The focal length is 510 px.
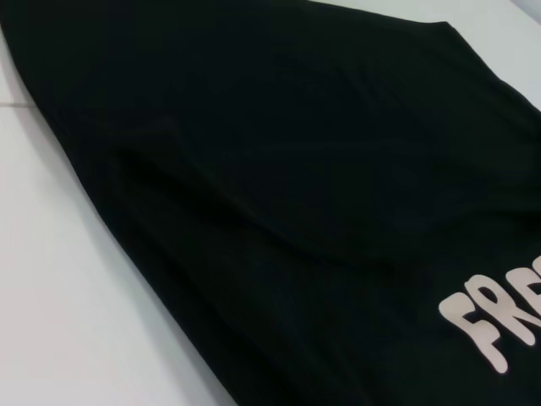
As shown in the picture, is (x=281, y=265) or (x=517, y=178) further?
(x=517, y=178)

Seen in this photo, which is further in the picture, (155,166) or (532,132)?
(532,132)

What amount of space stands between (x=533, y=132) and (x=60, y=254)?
0.461 metres

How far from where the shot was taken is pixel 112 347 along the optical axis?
204mm

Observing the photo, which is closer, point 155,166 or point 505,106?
point 155,166

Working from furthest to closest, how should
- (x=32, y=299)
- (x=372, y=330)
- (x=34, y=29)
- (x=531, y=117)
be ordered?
(x=531, y=117)
(x=34, y=29)
(x=372, y=330)
(x=32, y=299)

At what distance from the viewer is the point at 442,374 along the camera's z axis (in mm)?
248

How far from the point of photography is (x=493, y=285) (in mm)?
312

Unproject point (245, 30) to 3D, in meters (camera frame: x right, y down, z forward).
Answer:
(-0.016, -0.146, 0.431)

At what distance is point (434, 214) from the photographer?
1.140ft

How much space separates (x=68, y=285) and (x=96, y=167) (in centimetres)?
7.0

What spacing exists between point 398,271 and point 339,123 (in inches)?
5.46

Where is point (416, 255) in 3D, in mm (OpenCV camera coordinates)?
(91, 30, 311)

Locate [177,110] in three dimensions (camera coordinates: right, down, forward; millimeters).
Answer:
(-55, -60, 323)

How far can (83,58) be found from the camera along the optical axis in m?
0.321

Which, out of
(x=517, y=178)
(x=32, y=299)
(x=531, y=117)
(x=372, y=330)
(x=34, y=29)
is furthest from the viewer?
(x=531, y=117)

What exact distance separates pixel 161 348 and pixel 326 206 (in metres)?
0.140

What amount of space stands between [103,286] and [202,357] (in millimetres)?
52

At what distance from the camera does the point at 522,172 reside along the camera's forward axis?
44.3 cm

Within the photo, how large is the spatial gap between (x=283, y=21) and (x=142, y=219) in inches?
11.63

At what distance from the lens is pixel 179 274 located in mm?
235

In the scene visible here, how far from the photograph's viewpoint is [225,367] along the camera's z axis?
21.6 cm

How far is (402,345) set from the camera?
0.251 m
